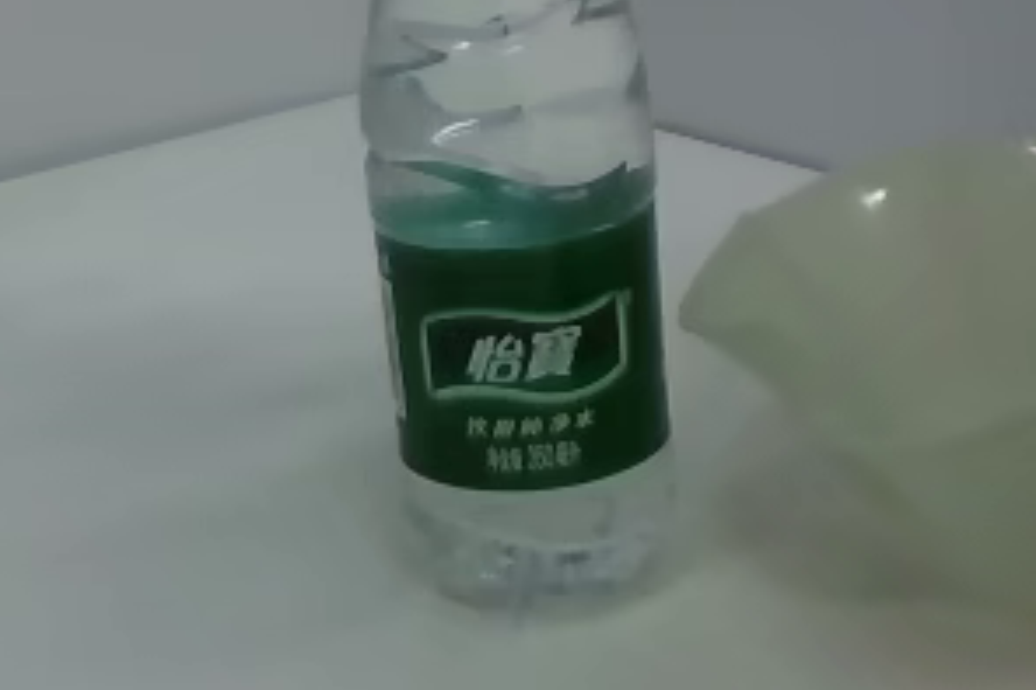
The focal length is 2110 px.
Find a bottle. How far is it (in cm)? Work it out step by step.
Position in the image: (526, 288)
Edge pixels: (364, 168), (653, 141)
Span in the image = sqrt((653 - 364)^2 + (168 - 141)^2) = 290 px
True span ≈ 5.8 cm
Depth = focal length * true span / span in the image = 2110 * 5.8 / 290 = 42.2 cm
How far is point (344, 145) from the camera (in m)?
0.863
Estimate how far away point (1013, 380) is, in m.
0.520
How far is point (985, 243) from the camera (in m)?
0.530
